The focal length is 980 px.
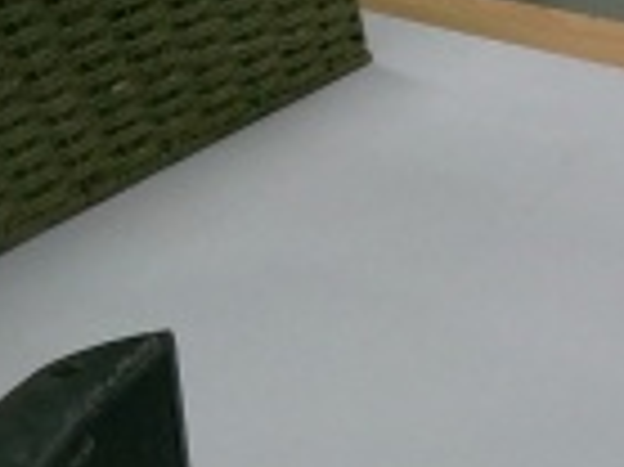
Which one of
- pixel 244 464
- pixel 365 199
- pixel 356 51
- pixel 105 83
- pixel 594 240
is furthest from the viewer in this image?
pixel 356 51

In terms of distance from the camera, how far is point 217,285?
428 millimetres

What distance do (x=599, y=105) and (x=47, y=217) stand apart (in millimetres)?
275

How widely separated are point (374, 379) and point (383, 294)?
5.2 cm

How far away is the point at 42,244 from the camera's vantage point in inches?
19.25

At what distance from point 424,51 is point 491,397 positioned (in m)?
0.313

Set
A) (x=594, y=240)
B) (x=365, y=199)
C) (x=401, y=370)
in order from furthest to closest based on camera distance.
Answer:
(x=365, y=199) > (x=594, y=240) > (x=401, y=370)

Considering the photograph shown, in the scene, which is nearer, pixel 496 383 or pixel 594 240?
pixel 496 383

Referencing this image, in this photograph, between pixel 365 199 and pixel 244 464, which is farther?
pixel 365 199

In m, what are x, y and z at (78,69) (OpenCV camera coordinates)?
(-0.103, -0.074, 0.490)

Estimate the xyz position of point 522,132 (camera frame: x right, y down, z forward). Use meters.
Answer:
(0.106, -0.051, 0.485)

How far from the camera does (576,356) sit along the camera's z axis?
1.106 ft

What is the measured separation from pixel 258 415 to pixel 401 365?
0.053 metres

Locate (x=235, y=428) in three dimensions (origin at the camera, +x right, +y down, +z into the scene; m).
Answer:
(-0.025, 0.069, 0.350)

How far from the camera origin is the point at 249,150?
0.530 metres

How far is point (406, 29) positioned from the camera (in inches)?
24.76

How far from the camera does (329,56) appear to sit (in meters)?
0.574

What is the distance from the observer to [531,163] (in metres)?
0.458

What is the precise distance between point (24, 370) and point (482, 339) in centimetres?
18.0

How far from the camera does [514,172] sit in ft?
1.489

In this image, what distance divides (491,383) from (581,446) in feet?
0.150

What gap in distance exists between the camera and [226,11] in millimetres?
528
